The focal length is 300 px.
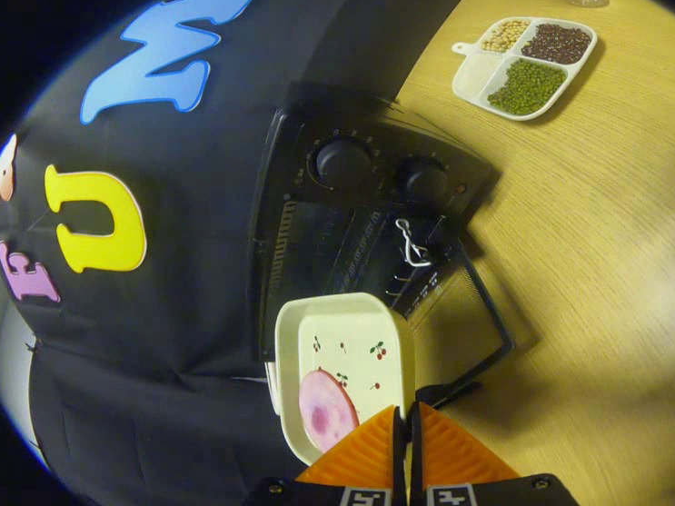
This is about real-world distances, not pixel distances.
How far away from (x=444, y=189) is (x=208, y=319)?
792 mm

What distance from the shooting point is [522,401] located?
0.515ft

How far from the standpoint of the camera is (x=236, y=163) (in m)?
0.54

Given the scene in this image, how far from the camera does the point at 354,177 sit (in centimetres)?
18.0

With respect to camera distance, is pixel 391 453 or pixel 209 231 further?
pixel 209 231

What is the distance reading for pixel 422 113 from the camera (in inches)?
13.93

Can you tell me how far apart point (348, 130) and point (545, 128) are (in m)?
0.15

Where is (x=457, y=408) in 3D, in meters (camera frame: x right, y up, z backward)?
(0.107, -0.165, -0.219)

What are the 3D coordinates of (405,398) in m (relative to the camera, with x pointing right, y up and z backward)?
(0.029, -0.077, -0.118)

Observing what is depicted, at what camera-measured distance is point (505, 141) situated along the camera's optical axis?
20.8 cm

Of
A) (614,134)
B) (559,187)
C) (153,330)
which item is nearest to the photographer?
(614,134)

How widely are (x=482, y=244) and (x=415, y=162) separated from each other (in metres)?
0.10

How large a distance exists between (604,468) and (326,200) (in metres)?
0.29

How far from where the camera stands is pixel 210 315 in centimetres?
77.7

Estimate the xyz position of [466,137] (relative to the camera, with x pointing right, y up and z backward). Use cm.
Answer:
(12.4, 14.0, -25.9)

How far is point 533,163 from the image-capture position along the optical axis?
0.18m

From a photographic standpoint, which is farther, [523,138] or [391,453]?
[523,138]

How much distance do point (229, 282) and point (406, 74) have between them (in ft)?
2.17

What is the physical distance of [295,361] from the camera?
23.5cm

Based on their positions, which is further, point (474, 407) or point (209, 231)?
point (209, 231)

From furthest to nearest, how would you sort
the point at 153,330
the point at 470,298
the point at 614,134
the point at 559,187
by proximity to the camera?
the point at 153,330 → the point at 470,298 → the point at 559,187 → the point at 614,134

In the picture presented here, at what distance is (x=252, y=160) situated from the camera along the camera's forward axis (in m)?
0.54

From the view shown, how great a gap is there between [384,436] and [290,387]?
15.4cm
